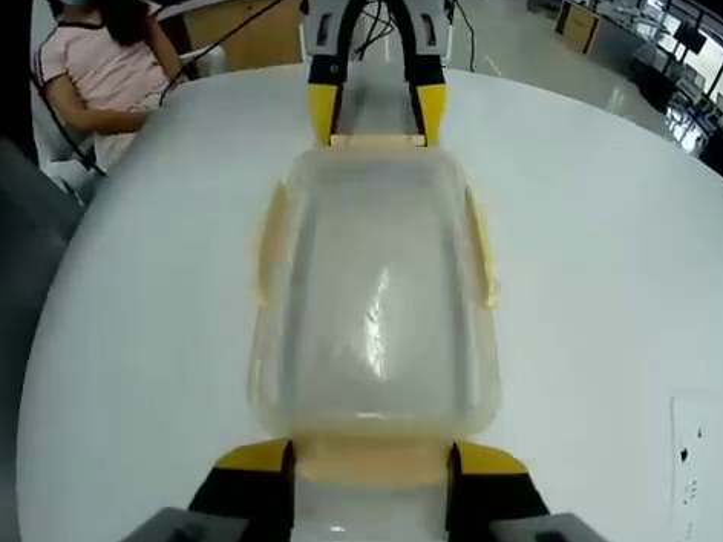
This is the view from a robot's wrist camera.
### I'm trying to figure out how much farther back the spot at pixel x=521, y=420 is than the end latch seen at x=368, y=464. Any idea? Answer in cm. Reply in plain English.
Along the optical axis, the spot at pixel x=521, y=420 is offset behind the end latch seen at x=368, y=464 by 5.4 cm.

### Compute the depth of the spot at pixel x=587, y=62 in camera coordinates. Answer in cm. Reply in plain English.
Seen from the camera, the spot at pixel x=587, y=62 lies at a depth of 274.8 cm.

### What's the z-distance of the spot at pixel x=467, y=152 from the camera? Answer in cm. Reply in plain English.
Seen from the camera, the spot at pixel x=467, y=152 lies at a depth of 28.1 cm.

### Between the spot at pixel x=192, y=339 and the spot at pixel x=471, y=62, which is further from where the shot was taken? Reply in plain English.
For the spot at pixel x=471, y=62 versus the spot at pixel x=192, y=339, the deeper object is the spot at pixel x=471, y=62.

